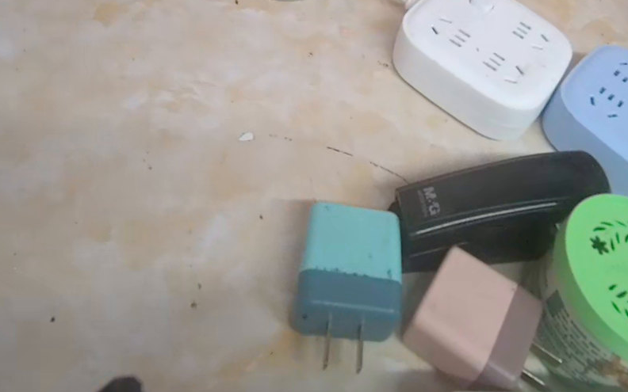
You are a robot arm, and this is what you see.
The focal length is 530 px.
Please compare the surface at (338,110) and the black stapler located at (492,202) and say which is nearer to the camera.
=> black stapler located at (492,202)
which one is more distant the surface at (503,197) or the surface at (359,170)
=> surface at (359,170)
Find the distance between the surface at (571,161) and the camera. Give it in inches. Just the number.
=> 9.3
